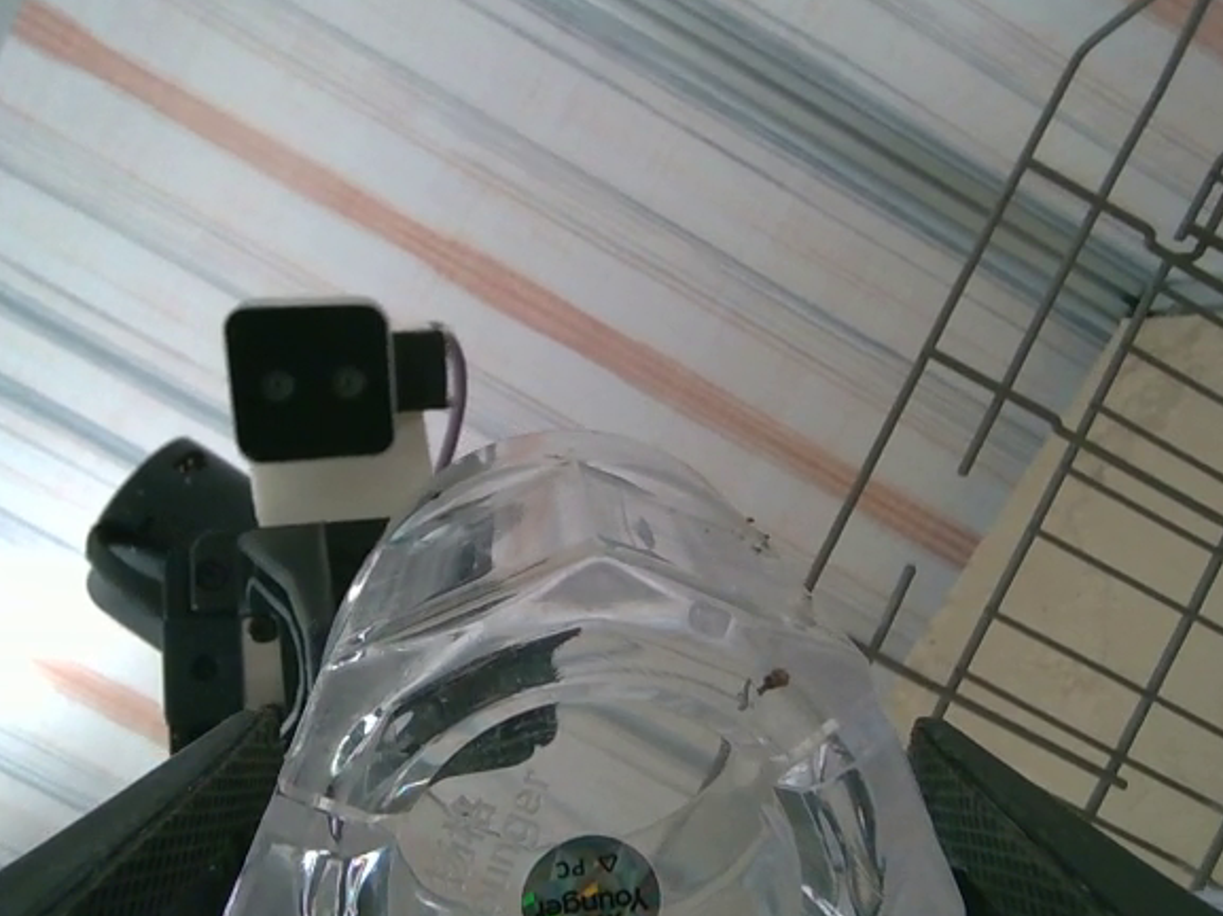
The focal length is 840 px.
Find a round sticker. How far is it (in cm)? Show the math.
Location: (592, 893)
Edge pixels: (522, 901), (660, 901)
Span in the image = 660 - 522 = 138 px
True span ≈ 1.3 cm
Distance from the camera = focal length · true span / span in the image = 840 · 1.3 / 138 = 7.9 cm
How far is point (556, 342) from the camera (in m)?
0.739
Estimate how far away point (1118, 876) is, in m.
0.066
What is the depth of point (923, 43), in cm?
54.6
